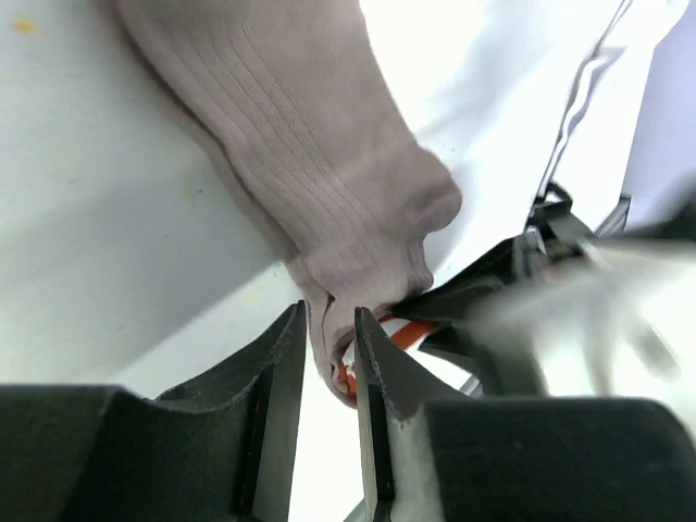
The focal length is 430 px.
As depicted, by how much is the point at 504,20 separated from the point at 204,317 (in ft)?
0.75

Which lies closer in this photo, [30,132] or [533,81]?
[30,132]

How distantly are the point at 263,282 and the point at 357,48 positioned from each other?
0.332 ft

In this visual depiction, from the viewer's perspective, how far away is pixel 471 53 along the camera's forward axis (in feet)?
0.75

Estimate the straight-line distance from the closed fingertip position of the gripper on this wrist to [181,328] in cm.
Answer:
5.5

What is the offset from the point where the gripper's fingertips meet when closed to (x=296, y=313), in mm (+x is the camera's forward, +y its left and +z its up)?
(-15, 10, 2)

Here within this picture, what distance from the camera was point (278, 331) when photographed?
0.380 ft

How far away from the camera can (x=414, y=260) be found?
0.775ft

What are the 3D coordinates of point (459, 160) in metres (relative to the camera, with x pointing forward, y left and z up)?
(0.253, -0.067, 0.061)

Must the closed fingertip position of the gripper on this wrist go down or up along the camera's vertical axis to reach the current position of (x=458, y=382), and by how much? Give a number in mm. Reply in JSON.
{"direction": "down", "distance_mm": 84}

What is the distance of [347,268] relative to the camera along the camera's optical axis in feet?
0.66

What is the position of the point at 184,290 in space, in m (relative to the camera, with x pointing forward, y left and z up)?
(0.151, 0.058, -0.010)

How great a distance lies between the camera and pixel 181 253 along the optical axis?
0.15 metres

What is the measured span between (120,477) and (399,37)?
195 millimetres

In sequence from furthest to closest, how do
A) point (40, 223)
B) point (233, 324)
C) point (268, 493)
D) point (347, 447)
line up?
point (347, 447) → point (233, 324) → point (40, 223) → point (268, 493)

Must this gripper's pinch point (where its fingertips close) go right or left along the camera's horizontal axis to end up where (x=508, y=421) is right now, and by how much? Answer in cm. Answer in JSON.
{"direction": "right", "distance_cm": 1.8}

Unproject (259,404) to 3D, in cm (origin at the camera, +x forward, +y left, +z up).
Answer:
(8.0, 1.6, -2.6)

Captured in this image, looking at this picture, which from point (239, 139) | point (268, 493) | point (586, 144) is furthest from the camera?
point (586, 144)

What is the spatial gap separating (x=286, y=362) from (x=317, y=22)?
0.12 meters

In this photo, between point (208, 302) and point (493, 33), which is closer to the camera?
point (208, 302)

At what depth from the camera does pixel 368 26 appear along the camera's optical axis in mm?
171

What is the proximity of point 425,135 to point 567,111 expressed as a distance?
7.66 inches

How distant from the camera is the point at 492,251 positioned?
0.23 meters

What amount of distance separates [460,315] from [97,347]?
14.6cm

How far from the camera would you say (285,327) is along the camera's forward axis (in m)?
0.12

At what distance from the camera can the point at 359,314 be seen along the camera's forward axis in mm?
134

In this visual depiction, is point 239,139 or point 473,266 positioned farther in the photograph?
point 473,266
